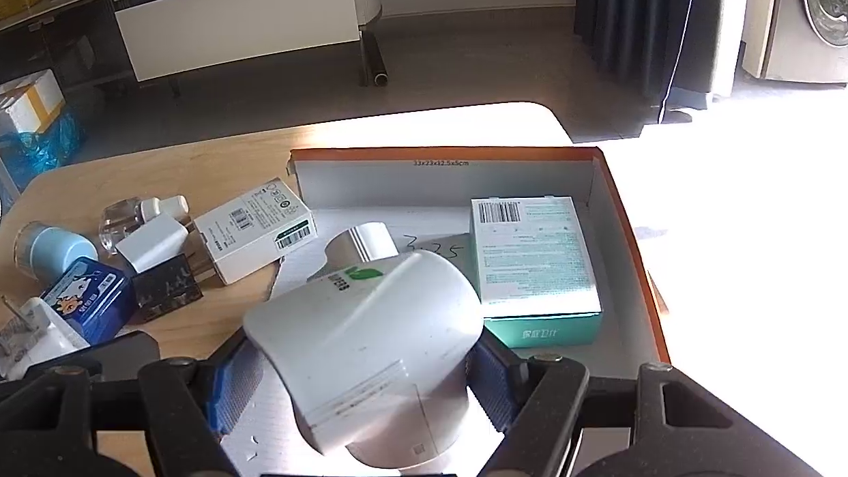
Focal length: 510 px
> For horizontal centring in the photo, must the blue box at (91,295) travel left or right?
right
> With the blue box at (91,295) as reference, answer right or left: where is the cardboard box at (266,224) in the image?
right
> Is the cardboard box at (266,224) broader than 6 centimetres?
yes
